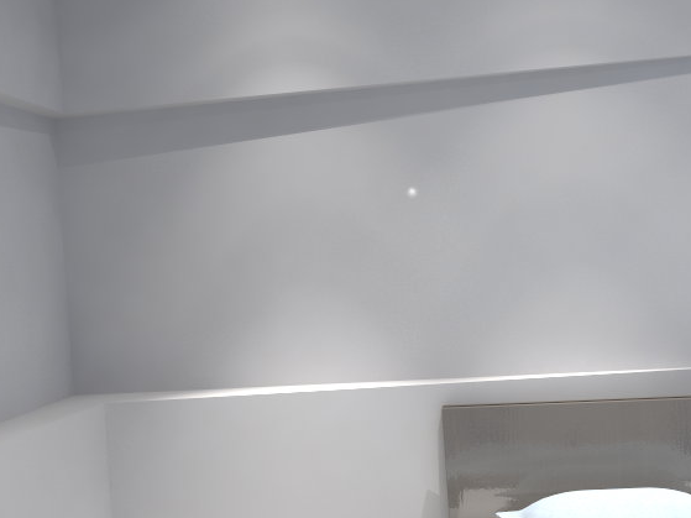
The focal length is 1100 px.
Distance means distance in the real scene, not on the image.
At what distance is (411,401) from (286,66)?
1.31m

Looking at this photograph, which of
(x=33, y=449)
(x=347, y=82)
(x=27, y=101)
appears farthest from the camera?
(x=347, y=82)

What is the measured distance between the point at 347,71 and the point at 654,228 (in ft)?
4.06

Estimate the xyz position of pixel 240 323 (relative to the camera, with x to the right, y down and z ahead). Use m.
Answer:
(-0.40, 0.25, 4.19)

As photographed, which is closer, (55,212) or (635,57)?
(635,57)

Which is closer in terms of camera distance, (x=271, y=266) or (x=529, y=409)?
(x=529, y=409)

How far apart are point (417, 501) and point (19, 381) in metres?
1.48

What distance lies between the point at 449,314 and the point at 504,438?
0.51 metres

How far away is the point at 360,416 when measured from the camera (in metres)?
3.97

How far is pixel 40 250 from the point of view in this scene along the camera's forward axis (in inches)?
159

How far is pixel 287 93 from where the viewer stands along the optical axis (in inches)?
161

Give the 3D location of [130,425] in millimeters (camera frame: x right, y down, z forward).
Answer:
(-789, 612, 3979)

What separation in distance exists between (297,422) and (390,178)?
964 millimetres

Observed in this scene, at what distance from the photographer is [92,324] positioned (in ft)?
14.0

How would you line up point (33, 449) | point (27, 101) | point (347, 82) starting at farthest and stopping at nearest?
point (347, 82) → point (27, 101) → point (33, 449)

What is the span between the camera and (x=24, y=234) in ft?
12.8

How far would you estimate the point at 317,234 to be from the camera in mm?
4154

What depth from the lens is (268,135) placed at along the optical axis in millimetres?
4170

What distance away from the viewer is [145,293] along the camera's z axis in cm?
424

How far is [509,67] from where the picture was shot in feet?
13.1

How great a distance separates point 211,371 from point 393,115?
1.20m

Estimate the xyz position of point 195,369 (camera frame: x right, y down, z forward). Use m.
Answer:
(-0.58, 0.43, 4.22)

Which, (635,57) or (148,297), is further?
(148,297)
